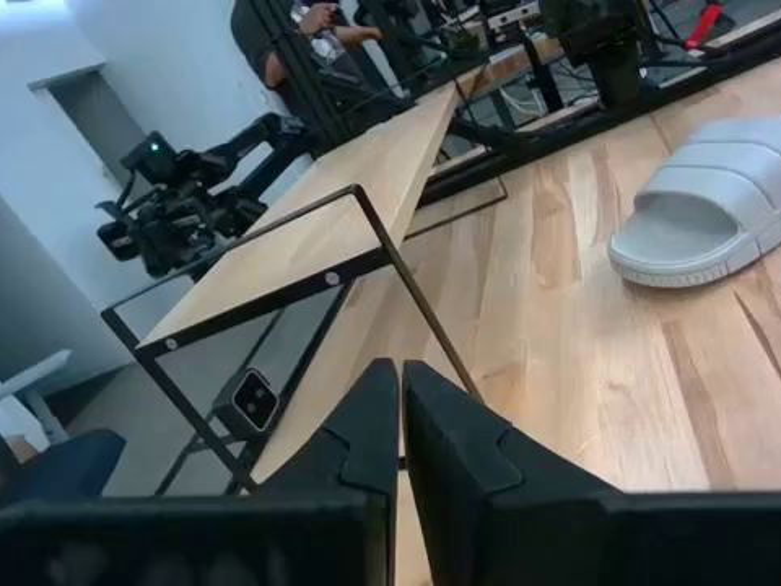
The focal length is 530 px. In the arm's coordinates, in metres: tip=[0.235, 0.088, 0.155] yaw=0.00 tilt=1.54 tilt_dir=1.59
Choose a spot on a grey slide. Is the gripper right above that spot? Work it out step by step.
Grey slide: pixel (755, 173)
Going straight down, the gripper lands: below the image
Error right in the image ≈ 0.205 m
Error up in the image ≈ 0.236 m
Image right, in the arm's axes = (cos(yaw), sin(yaw)) = (cos(0.00), sin(0.00)) = (1.000, 0.000)
Image up, in the arm's axes = (-sin(yaw), cos(yaw)) = (0.000, 1.000)
Move = error right * image right + error up * image up = 0.205 * (1.000, 0.000) + 0.236 * (0.000, 1.000) = (0.205, 0.236) m
New position = tip + move = (0.235, 0.088) + (0.205, 0.236) = (0.440, 0.324) m
Distance to move = sqrt(0.205^2 + 0.236^2) = 0.313 m
Lined up (within 0.02 m)? 0.313 >= 0.02, so no
